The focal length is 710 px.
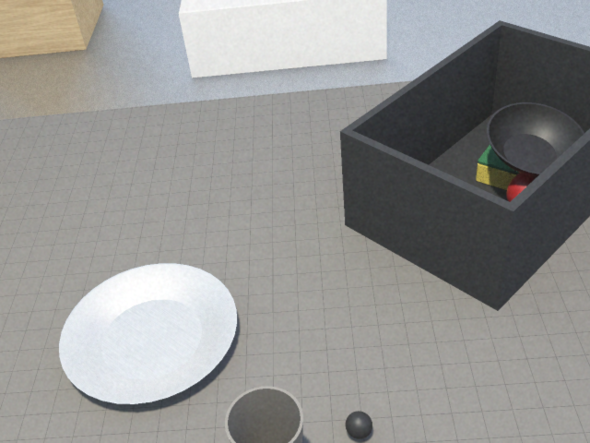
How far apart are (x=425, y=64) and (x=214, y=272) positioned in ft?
5.89

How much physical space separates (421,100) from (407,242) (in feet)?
0.72

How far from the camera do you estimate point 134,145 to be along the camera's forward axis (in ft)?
4.19

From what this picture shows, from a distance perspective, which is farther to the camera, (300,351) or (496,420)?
(300,351)

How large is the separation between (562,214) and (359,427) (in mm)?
399

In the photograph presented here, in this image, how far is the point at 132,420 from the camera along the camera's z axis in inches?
33.37

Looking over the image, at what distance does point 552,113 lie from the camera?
3.456 feet

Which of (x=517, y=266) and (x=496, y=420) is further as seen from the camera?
(x=517, y=266)

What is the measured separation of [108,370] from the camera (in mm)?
899

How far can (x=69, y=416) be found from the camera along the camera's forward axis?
2.817 feet

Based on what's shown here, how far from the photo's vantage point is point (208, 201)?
1.14m

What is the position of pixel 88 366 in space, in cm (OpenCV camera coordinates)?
(-26.1, 18.4, 89.8)

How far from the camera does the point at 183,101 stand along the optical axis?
2.56 m

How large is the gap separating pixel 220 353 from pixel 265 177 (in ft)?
1.23

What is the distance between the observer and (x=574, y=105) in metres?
1.12

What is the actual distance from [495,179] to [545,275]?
0.617 ft

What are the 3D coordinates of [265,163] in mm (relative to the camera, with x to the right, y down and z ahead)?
(-51, -97, 1202)

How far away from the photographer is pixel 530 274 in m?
0.96

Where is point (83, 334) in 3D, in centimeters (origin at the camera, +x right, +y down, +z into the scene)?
(-28.0, 14.9, 93.7)

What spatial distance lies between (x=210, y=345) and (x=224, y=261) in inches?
6.36
